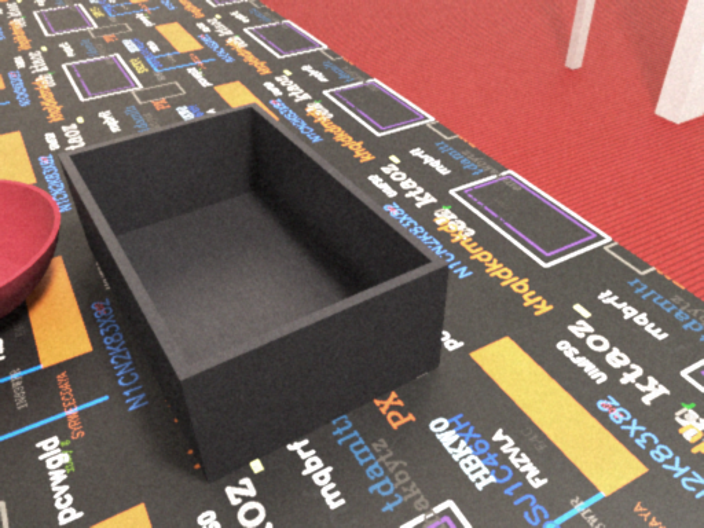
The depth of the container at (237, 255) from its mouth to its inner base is 6.4 cm.
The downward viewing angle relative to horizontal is 39°.
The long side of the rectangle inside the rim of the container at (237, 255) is 19.6 cm.
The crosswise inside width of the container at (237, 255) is 11.8 cm.
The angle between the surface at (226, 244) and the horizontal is 0°.
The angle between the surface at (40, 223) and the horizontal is 60°.
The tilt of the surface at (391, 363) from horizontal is 90°.
